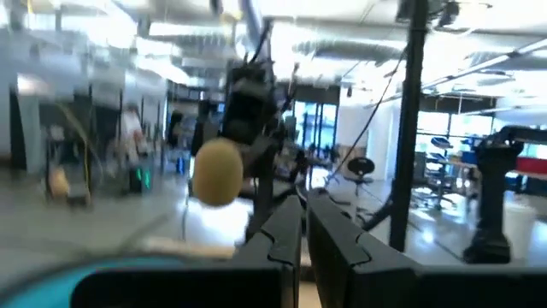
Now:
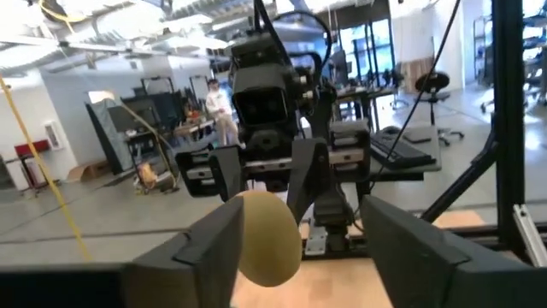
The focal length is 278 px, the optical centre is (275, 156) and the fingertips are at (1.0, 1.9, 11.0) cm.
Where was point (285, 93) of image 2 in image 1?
[264, 106]
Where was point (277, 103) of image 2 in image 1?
[257, 110]
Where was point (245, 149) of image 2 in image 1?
[222, 132]
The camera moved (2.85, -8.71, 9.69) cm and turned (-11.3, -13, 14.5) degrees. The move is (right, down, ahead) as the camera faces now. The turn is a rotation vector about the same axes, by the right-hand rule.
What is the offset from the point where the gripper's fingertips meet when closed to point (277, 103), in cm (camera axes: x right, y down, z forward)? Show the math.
In image 1: (257, 110)
Lens distortion: small
Without the rotation = (257, 110) rotated by (11.3, 13, -14.5) degrees = (302, 49)
Shift in y = 49 - 103 = -54 px
Pixels from centre = 49 - 156 = -107 px
Depth = (focal length × move down - pixels from centre × move ahead) / shift = (278 × (-8.71) - (-107) × 9.69) / (-54) = (-2421.38 - (-1036.83)) / (-54) = -1384.55 / (-54) = 25.6 cm
Right of the camera = (x - centre x) × depth / focal length = (277 - 275) × 25.6 / 278 = 0.2 cm
Down from the camera = (y - centre y) × depth / focal length = (103 - 156) × 25.6 / 278 = -4.9 cm
From the fingertips = (right, down, depth) - fingertips = (0.2, -4.9, 25.6) - (1.0, 1.9, 11.0) = (-0.8, -6.8, 14.6) cm
Between the fingers? no
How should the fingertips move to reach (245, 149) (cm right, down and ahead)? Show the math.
In image 1: (222, 132)
Lens distortion: small
Without the rotation = (222, 132) rotated by (11.3, 13, -14.5) degrees = (273, 83)
Shift in y = 83 - 149 = -66 px
Pixels from centre = 83 - 156 = -73 px
Depth = (focal length × move down - pixels from centre × move ahead) / shift = (278 × (-8.71) - (-73) × 9.69) / (-66) = (-2421.38 - (-707.37)) / (-66) = -1714.01 / (-66) = 26.0 cm
Right of the camera = (x - centre x) × depth / focal length = (245 - 275) × 26.0 / 278 = -2.8 cm
Down from the camera = (y - centre y) × depth / focal length = (149 - 156) × 26.0 / 278 = -0.7 cm
From the fingertips = (right, down, depth) - fingertips = (-2.8, -0.7, 26.0) - (1.0, 1.9, 11.0) = (-3.8, -2.6, 15.0) cm
Between the fingers? no
